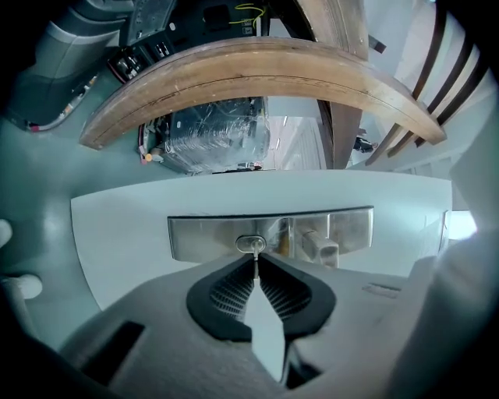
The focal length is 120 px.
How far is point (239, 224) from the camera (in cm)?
13.3
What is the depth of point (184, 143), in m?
0.78
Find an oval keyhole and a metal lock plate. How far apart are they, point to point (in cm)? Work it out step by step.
Oval keyhole: at (242, 243), depth: about 13.6 cm
Metal lock plate: at (343, 231), depth: about 12.7 cm
Difference in the image plane: about 13.1 cm
Depth difference = 13.6 - 12.7 = 0.9 cm
Total distance = sqrt(difference in the image plane^2 + depth difference^2) = sqrt(13.1^2 + 0.9^2) = 13.1 cm
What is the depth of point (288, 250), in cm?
13.5
